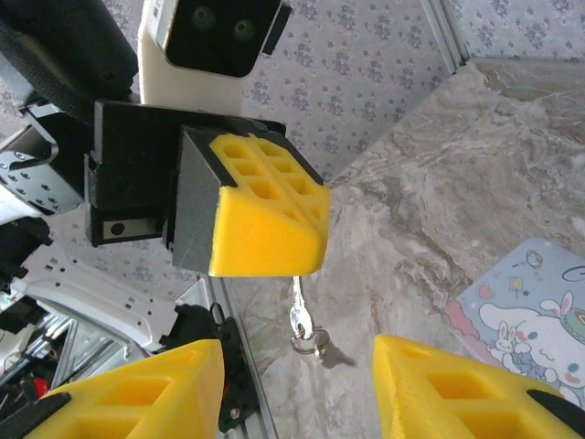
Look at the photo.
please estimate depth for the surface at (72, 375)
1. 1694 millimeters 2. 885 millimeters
2. 885 millimeters
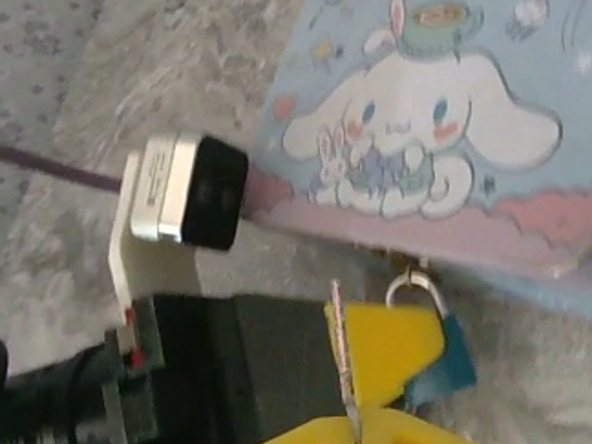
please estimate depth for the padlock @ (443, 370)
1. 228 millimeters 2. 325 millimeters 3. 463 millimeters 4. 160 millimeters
1. 228 millimeters
